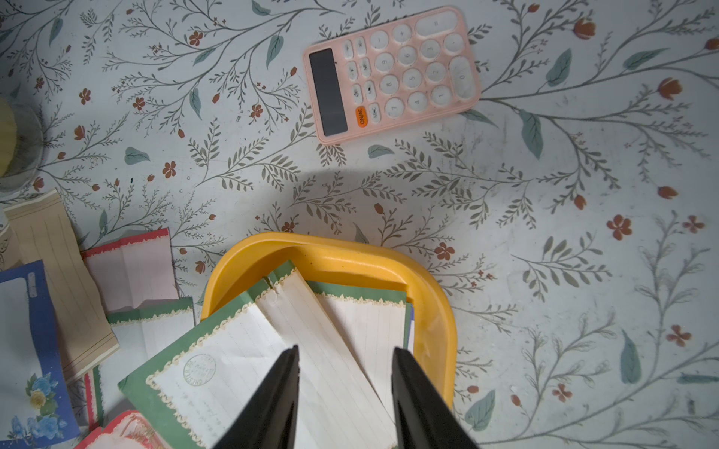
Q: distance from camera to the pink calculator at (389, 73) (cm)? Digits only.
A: 21.5
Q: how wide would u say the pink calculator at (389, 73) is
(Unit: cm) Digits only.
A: 8.7
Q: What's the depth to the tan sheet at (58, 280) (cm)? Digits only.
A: 25.6
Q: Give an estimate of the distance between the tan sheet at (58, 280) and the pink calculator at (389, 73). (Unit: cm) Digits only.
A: 37.5
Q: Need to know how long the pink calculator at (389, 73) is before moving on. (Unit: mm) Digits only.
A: 141
